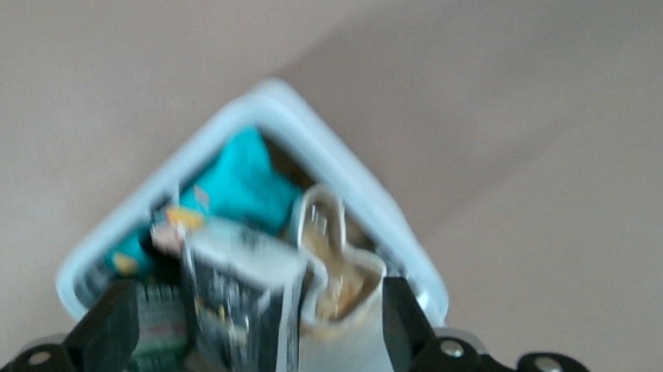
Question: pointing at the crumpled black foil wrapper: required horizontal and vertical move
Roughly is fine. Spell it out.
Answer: left: one centimetre, down: two centimetres

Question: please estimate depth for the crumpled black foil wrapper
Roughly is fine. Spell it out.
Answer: twenty centimetres

